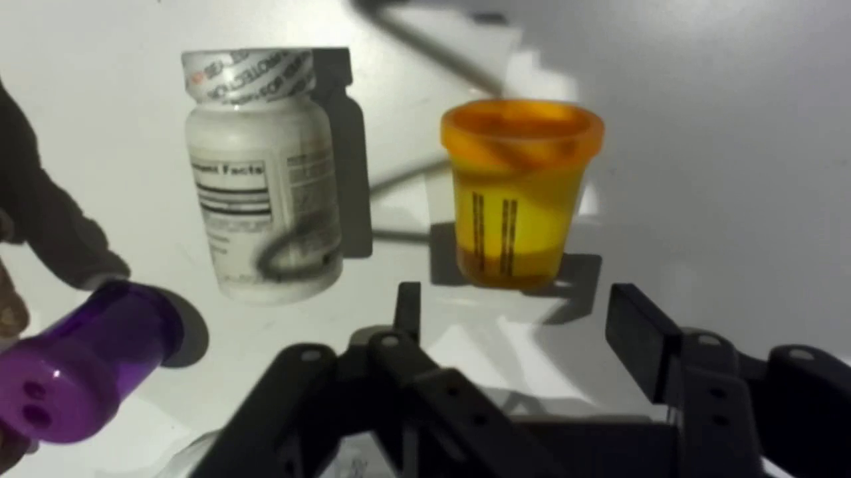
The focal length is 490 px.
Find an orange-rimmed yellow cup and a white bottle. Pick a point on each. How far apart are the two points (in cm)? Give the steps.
Orange-rimmed yellow cup: pixel (518, 206), depth ≈ 14.5 cm
White bottle: pixel (266, 200), depth ≈ 14.9 cm
Offset in the image plane ≈ 7.7 cm
Depth offset = 14.9 - 14.5 = 0.4 cm
Distance = √(offset in the image plane² + depth offset²) = √(7.7² + 0.4²) = 7.7 cm
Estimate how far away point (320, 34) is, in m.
0.174
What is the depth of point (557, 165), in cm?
13.9
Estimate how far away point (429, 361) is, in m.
0.113
